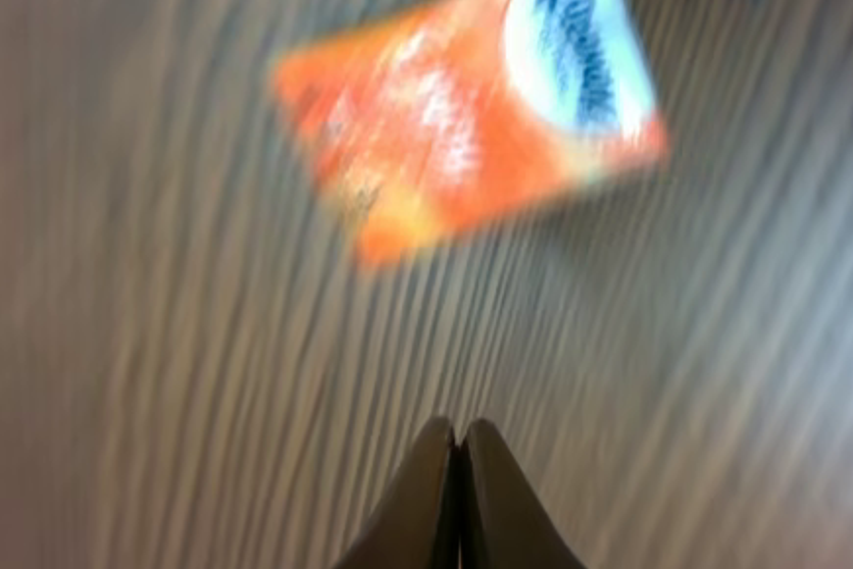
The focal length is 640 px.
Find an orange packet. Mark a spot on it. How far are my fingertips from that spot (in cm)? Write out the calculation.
Where the fingertips would meet: pixel (455, 454), depth ≈ 9.5 cm
Orange packet: pixel (469, 108), depth ≈ 15.6 cm
Ahead = object depth - fingertip depth = 15.6 - 9.5 = 6.1 cm
Right of the fingertips ≈ 0.3 cm
Down from the fingertips ≈ -6.2 cm
Total distance = √(ahead² + right² + down²) = √(6.1² + 0.3² + (-6.2)²) = 8.7 cm
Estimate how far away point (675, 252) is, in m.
0.16
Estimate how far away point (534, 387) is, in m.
0.18
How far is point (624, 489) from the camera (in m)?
0.19
